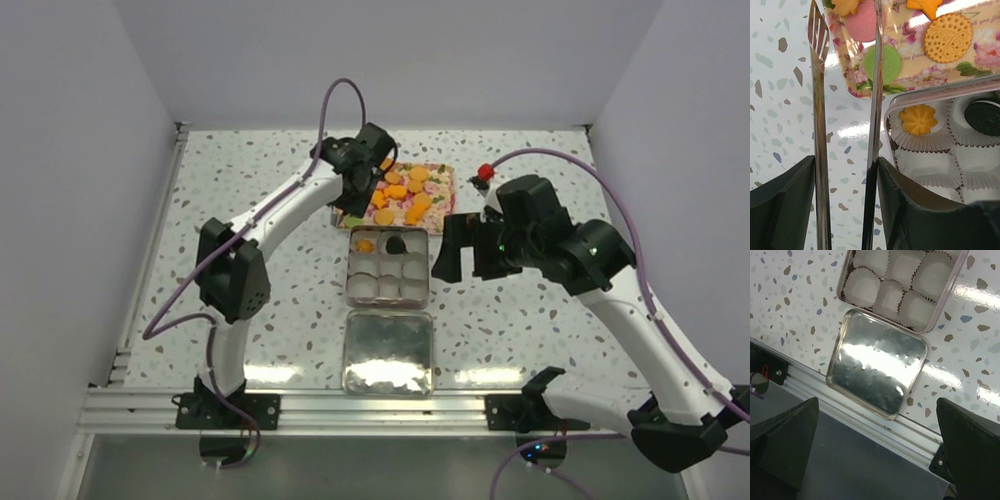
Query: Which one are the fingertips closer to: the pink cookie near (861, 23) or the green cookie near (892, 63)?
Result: The green cookie
